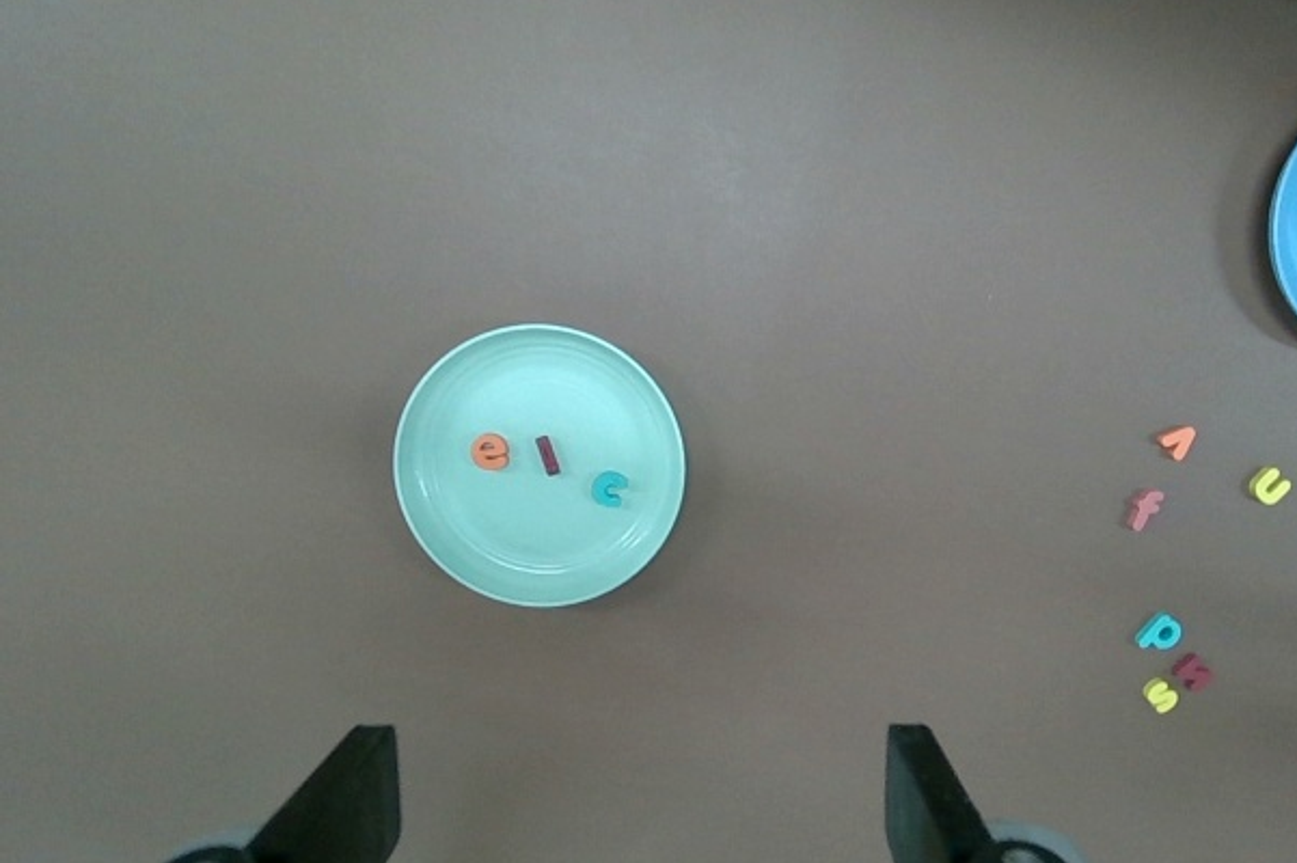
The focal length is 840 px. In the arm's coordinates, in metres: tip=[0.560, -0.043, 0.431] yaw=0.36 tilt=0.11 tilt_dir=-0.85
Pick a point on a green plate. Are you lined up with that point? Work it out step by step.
Green plate: at (540, 549)
Spot straight below the gripper: (657, 402)
Offset right in the image: about -0.087 m
Offset up in the image: about -0.106 m
Image right, in the arm's axes = (cos(yaw), sin(yaw)) = (cos(0.36), sin(0.36)) = (0.936, 0.352)
Image up, in the arm's axes = (-sin(yaw), cos(yaw)) = (-0.352, 0.936)
Move = offset right * image right + offset up * image up = -0.087 * (0.936, 0.352) + (-0.106) * (-0.352, 0.936) = (-0.044, -0.130) m
Goal = tip + move = (0.560, -0.043) + (-0.044, -0.130) = (0.516, -0.173) m
Length of the move = sqrt((-0.044)^2 + (-0.130)^2) = 0.137 m
Lined up (within 0.02 m)? 0.137 >= 0.02, so no
